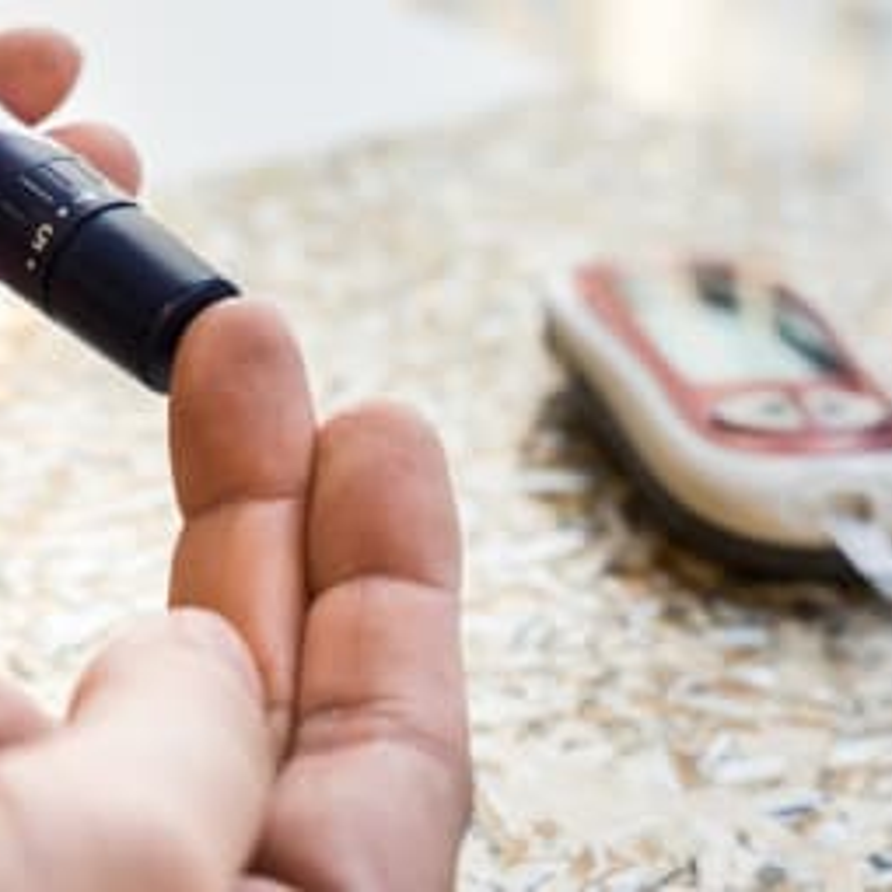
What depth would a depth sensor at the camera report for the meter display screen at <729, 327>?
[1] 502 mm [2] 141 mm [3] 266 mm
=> [1]
